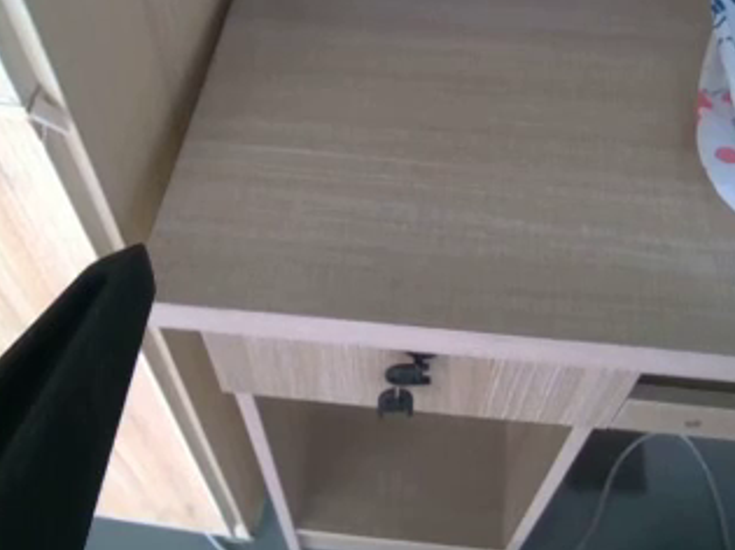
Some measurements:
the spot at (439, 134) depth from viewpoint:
52 cm
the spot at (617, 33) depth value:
59 cm
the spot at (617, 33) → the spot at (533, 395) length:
28 cm
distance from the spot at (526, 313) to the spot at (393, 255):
8 cm
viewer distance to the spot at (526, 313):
44 cm
